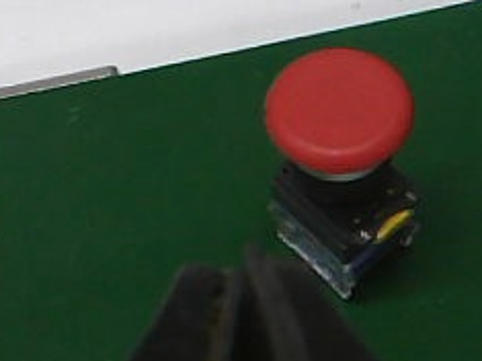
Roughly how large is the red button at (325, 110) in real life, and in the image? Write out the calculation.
Physical size ≈ 3.8 cm
Edge pixels: (267, 110), (413, 110)
Size in the image = 413 − 267 = 146 px
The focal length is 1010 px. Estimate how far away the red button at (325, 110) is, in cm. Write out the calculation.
Depth = focal length × physical size ÷ size in the image = 1010 × 3.8 ÷ 146 = 26.3 cm
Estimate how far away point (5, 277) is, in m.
0.329
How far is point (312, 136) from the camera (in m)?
0.259
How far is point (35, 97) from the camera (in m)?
0.369
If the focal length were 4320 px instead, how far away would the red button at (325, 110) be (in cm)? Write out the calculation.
Depth = focal length × physical size ÷ size in the image = 4320 × 3.8 ÷ 146 = 112.4 cm
